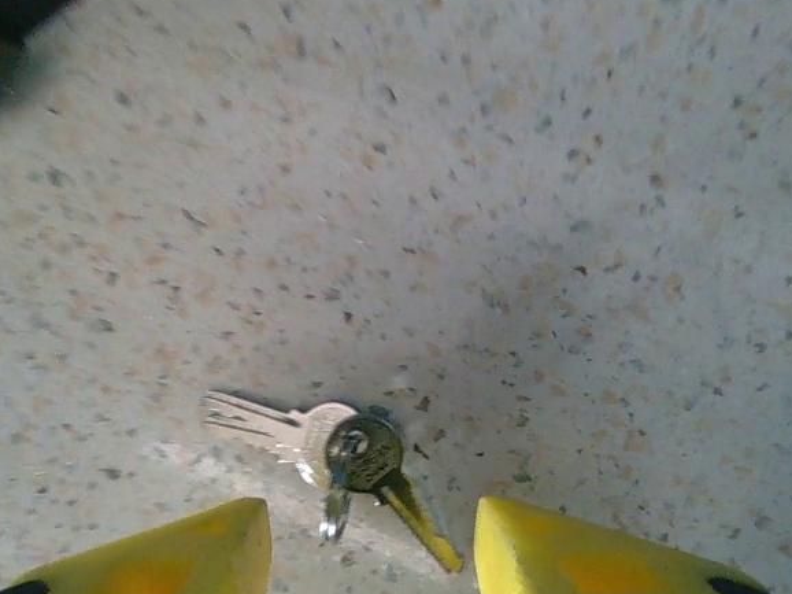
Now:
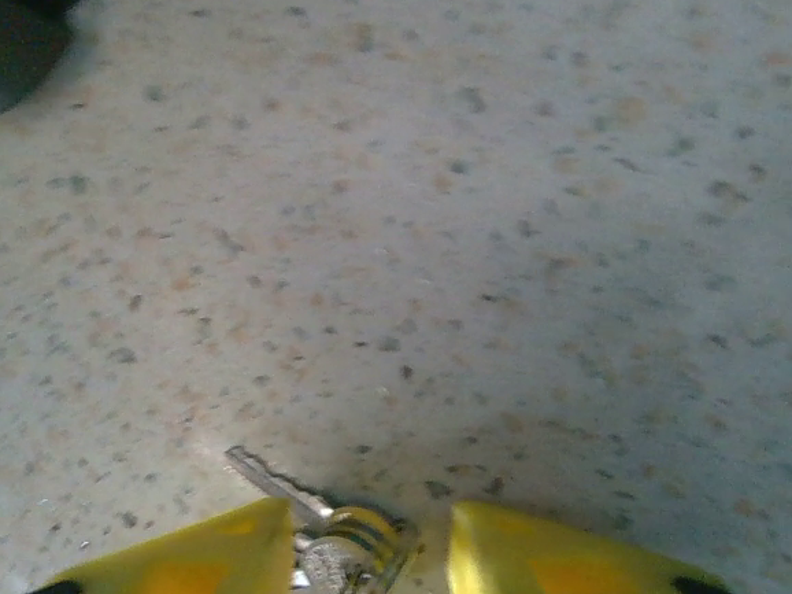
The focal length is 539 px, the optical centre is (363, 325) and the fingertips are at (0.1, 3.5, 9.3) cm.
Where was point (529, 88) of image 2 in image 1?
[430, 84]
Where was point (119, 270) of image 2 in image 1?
[96, 251]
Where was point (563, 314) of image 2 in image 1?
[467, 259]
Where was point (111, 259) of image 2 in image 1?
[88, 242]
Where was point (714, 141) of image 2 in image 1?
[566, 120]
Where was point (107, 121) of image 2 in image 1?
[80, 122]
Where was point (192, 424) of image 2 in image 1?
[167, 380]
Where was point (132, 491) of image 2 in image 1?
[114, 447]
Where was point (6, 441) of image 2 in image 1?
out of view
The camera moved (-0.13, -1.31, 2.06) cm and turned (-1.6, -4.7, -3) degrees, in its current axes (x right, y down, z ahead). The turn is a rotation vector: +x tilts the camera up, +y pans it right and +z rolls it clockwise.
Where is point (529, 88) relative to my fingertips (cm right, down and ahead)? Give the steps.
Match in image 1: (430, 84)
Lens distortion: small
Corrected for the turn = (430, 84) rotated by (1.6, 4.7, 3) degrees = (490, 67)
Disparity in x = 490 − 529 = -39 px
Pixels from centre = 490 − 363 = 127 px
Depth = (focal length × move right − pixels from centre × move ahead) ÷ disparity = (539 × (-0.13) − 127 × 2.06) ÷ (-39) = (-70.07 − 261.62) ÷ (-39) = -331.69 ÷ (-39) = 8.5 cm
Right of the camera = (x − centre x) × depth ÷ focal length = (529 − 363) × 8.5 ÷ 539 = 2.6 cm
Down from the camera = (y − centre y) × depth ÷ focal length = (88 − 325) × 8.5 ÷ 539 = -3.7 cm
Offset = (right, down, depth) − fingertips = (2.6, -3.7, 8.5) − (0.1, 3.5, 9.3) = (2.5, -7.2, -0.8) cm
Between the fingers? no
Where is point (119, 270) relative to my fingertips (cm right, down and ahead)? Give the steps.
Match in image 1: (96, 251)
Lens distortion: small
Corrected for the turn = (96, 251) rotated by (1.6, 4.7, 3) degrees = (152, 226)
Disparity in y = 226 − 270 = -44 px
Pixels from centre = 226 − 325 = -99 px
Depth = (focal length × move down − pixels from centre × move ahead) ÷ disparity = (539 × (-1.31) − (-99) × 2.06) ÷ (-44) = (-706.09 − (-203.94)) ÷ (-44) = -502.15 ÷ (-44) = 11.4 cm
Right of the camera = (x − centre x) × depth ÷ focal length = (119 − 363) × 11.4 ÷ 539 = -5.2 cm
Down from the camera = (y − centre y) × depth ÷ focal length = (270 − 325) × 11.4 ÷ 539 = -1.2 cm
Offset = (right, down, depth) − fingertips = (-5.2, -1.2, 11.4) − (0.1, 3.5, 9.3) = (-5.3, -4.7, 2.1) cm
Between the fingers? no
